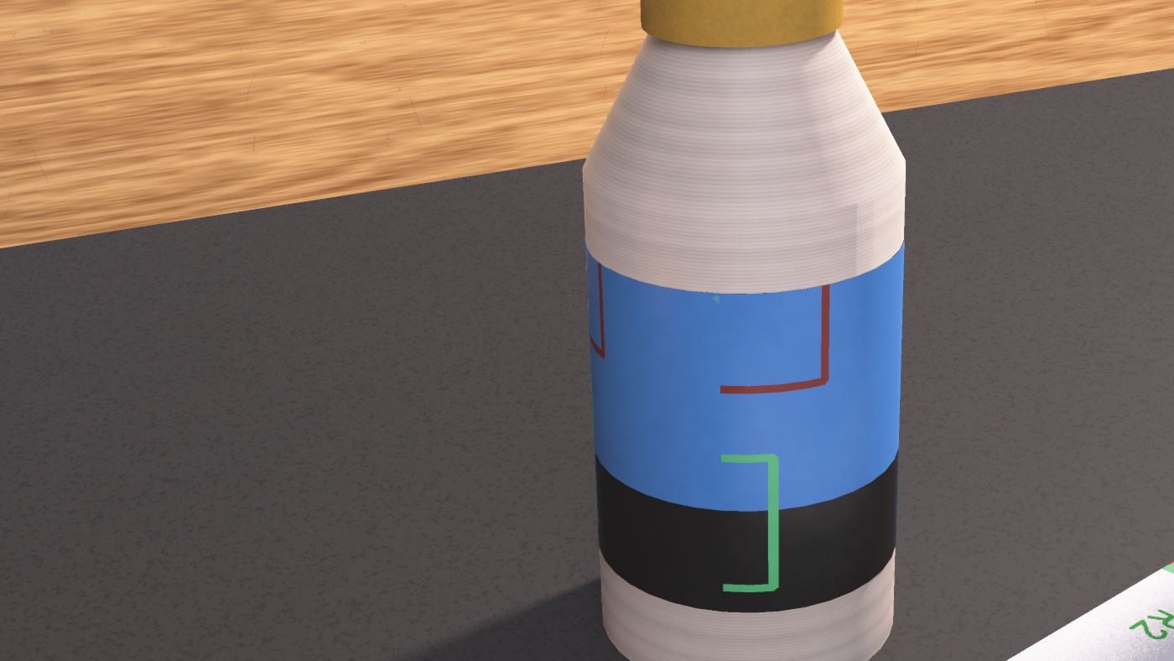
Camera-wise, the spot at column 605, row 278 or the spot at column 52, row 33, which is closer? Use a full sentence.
Between the spot at column 52, row 33 and the spot at column 605, row 278, the nearer to the camera turns out to be the spot at column 605, row 278.
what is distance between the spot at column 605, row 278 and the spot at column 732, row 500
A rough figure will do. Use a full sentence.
The spot at column 732, row 500 lies at a distance from the spot at column 605, row 278 of about 39mm.
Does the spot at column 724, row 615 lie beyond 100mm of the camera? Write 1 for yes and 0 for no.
1
